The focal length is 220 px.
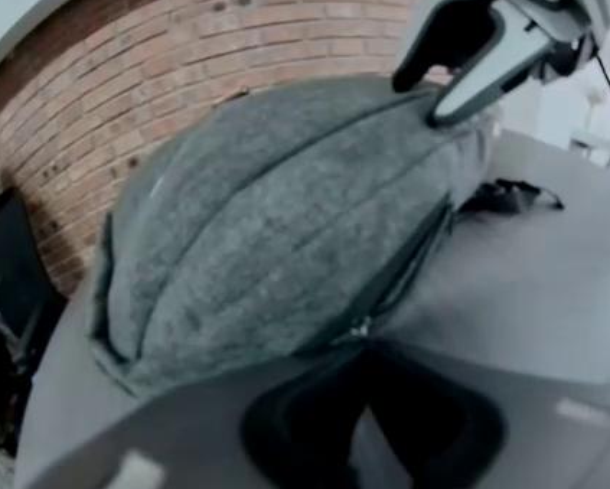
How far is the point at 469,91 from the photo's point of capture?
0.300 feet

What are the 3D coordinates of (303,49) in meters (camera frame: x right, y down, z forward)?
(-0.036, -0.564, 0.511)

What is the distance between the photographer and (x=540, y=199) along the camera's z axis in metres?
0.193

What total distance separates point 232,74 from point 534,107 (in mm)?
1147

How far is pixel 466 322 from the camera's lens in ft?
0.389

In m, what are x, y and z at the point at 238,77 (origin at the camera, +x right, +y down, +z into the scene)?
(-0.215, -0.473, 0.541)

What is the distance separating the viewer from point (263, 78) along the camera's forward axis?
551 mm

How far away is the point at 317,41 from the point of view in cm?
49.8

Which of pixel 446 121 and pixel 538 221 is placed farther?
pixel 538 221

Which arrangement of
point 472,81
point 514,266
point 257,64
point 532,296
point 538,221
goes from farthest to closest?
1. point 257,64
2. point 538,221
3. point 514,266
4. point 532,296
5. point 472,81

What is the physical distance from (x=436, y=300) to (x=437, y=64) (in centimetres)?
19.9

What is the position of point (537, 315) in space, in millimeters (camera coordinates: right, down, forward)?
(168, 57, 99)

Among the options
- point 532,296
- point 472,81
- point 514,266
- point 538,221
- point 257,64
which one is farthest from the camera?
point 257,64

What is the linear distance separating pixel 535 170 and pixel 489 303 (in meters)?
0.385

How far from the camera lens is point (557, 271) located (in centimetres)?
11.4

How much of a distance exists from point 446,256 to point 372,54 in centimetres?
71.4

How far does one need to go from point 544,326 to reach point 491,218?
0.145m

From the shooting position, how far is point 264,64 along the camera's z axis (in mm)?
527

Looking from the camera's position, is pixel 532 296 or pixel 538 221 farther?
pixel 538 221

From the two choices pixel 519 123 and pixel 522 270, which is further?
pixel 519 123

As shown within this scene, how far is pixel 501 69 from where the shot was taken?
0.071 m

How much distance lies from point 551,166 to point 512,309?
0.457 m

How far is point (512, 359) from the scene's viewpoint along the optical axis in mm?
88
